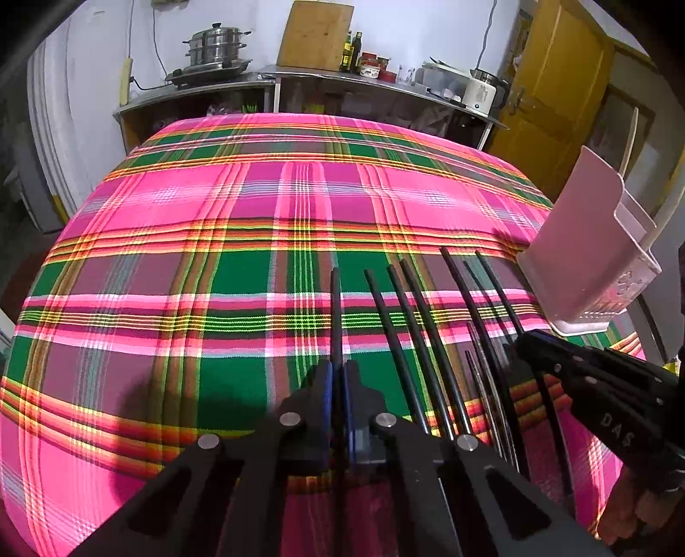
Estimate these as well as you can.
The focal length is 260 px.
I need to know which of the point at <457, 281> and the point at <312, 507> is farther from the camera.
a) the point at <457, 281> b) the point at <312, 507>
a

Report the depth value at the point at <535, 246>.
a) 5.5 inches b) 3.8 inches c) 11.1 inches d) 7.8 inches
d

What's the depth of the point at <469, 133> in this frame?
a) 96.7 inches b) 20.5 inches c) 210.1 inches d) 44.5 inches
d

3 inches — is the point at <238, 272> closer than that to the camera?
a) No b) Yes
a

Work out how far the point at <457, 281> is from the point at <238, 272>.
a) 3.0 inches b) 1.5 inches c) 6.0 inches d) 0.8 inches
c

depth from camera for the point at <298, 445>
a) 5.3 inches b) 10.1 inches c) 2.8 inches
c

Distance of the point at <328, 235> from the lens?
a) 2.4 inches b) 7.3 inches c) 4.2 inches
b

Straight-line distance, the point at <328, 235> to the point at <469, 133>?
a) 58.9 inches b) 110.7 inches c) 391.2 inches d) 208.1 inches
a

